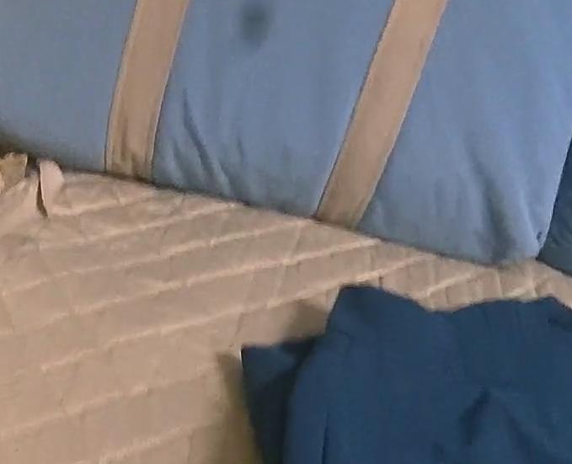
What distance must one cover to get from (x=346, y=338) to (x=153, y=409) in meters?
0.125

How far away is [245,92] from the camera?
489 millimetres

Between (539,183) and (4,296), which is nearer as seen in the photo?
(4,296)

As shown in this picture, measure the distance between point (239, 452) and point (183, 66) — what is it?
11.92 inches

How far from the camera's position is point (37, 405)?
12.88 inches

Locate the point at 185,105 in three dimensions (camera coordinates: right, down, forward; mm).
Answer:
(-83, -104, 493)

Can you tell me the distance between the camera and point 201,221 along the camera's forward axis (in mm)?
522

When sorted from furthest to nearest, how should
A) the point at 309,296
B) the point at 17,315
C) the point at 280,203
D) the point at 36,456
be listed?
the point at 280,203 → the point at 309,296 → the point at 17,315 → the point at 36,456

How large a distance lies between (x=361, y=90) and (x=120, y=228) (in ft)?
0.729

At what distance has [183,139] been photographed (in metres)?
0.505

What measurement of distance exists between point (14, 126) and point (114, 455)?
0.311m

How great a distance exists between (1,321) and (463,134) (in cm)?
38.0

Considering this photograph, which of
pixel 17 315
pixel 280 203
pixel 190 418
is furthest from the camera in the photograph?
pixel 280 203

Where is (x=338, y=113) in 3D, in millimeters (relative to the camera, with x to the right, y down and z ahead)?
(40, -97, 494)

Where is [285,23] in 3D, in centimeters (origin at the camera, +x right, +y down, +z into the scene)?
(-0.6, -16.7, 47.5)

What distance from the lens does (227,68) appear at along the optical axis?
0.483 metres

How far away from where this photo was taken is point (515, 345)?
0.416 meters

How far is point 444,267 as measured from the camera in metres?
0.530

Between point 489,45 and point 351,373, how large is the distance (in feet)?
1.011

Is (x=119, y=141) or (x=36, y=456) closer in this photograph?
(x=36, y=456)

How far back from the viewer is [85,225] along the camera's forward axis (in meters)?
0.489

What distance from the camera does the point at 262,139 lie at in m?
0.504
